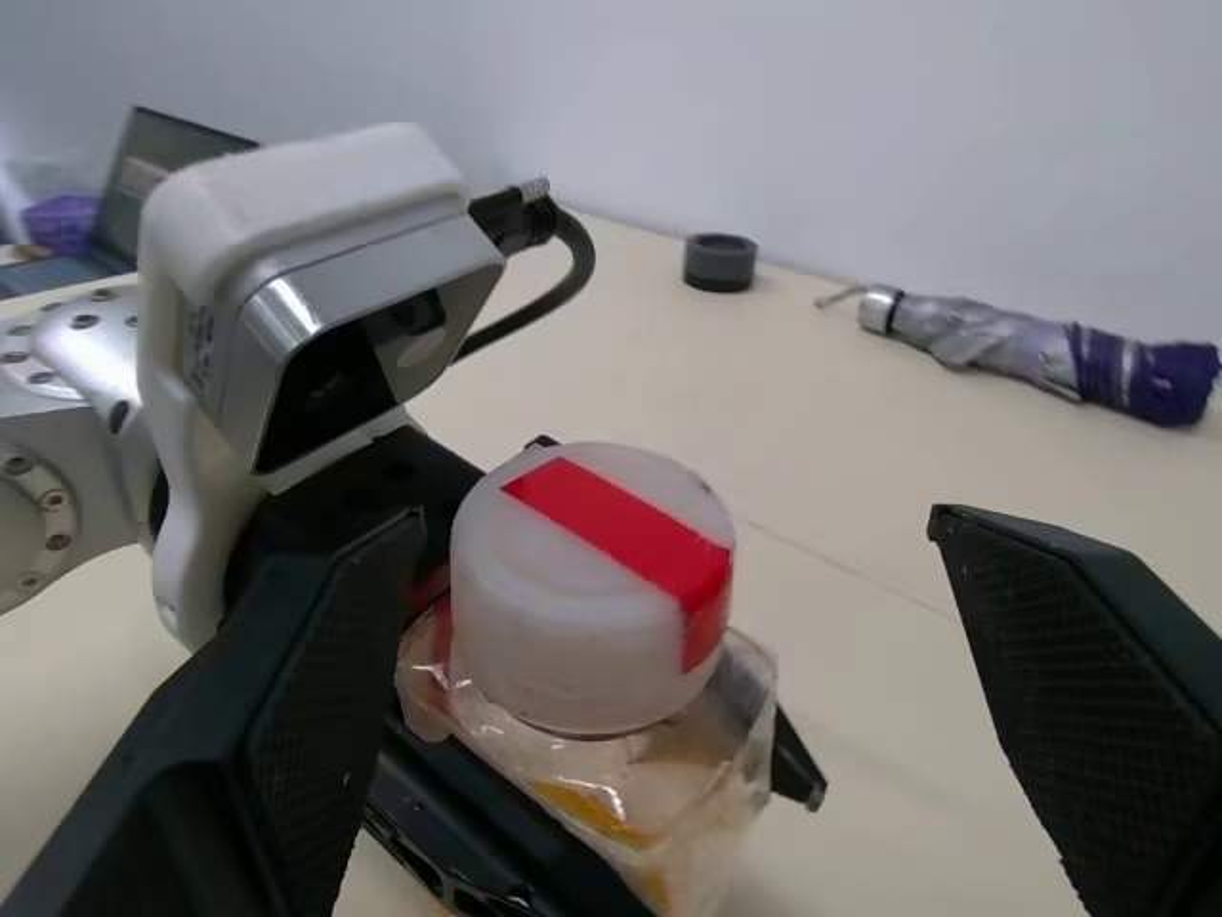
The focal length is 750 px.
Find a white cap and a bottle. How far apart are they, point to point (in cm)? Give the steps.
White cap: pixel (592, 549), depth: about 10.8 cm
Bottle: pixel (583, 660), depth: about 10.0 cm
Gap across the image: about 1.4 cm
Depth gap = 10.8 - 10.0 = 0.8 cm
Total distance = sqrt(gap across the image^2 + depth gap^2) = sqrt(1.4^2 + 0.8^2) = 1.6 cm
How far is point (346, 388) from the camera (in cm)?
13.0
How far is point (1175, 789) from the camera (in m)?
0.061
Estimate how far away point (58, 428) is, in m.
0.177
